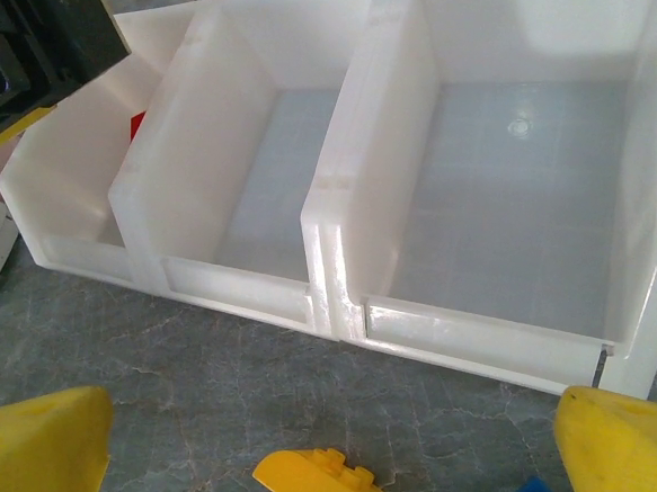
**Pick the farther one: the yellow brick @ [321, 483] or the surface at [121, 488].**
the surface at [121, 488]

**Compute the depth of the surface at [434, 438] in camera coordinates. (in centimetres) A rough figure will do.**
20 centimeters

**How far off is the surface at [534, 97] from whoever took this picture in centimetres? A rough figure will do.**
24 centimeters

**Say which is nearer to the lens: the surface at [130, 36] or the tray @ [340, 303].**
the tray @ [340, 303]

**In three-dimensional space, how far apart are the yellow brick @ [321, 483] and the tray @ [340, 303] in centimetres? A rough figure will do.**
8 centimeters

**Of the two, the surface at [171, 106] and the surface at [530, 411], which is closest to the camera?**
the surface at [530, 411]

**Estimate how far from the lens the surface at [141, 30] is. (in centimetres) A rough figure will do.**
31 centimeters

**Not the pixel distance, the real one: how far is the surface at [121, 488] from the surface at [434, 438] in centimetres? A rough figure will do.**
18 centimeters

